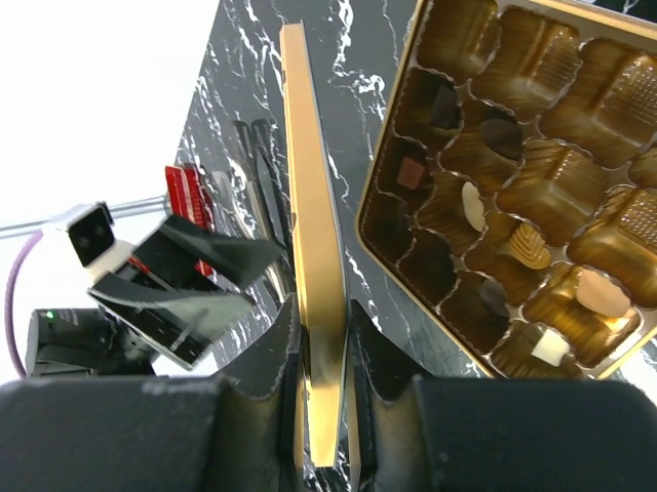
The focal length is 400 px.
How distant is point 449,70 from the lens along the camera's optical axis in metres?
0.230

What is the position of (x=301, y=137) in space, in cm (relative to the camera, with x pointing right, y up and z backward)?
(-1.0, 3.7, -13.2)

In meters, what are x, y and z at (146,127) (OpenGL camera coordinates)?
(-0.364, 0.240, -0.779)

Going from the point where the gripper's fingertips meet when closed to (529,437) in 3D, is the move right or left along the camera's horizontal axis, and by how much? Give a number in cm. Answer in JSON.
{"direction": "right", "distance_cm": 1.7}

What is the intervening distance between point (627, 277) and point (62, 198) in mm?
1066

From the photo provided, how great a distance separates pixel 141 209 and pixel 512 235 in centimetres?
106.2

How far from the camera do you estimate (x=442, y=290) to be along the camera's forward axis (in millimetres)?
273

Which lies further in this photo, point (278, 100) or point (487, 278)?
point (278, 100)

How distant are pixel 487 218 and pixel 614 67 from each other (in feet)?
0.295

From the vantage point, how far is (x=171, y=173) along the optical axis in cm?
89.0

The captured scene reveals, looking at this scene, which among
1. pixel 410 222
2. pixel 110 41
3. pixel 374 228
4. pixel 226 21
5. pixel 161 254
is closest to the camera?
pixel 410 222

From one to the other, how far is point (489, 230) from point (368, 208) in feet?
0.310

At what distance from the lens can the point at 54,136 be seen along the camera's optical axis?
0.709 m

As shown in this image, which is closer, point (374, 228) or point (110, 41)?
point (374, 228)

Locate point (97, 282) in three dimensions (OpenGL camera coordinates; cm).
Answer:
(-17.8, -2.4, -30.2)

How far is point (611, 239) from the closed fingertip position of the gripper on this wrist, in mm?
140

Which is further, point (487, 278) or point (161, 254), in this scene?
point (161, 254)

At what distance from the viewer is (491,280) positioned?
23.8cm

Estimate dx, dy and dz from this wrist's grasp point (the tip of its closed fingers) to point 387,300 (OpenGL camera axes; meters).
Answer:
(0.055, -0.030, -0.243)

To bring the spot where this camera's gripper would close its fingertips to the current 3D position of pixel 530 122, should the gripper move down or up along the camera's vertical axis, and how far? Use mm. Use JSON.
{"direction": "up", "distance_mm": 84}

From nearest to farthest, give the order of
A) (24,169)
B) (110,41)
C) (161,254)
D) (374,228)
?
(374,228) < (161,254) < (110,41) < (24,169)

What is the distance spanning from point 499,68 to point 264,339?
19.9cm

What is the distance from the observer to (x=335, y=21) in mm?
356

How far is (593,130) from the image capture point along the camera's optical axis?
0.183m

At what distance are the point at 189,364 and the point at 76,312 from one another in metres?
0.132

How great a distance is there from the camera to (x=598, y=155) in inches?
6.98

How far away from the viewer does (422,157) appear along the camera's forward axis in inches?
10.31
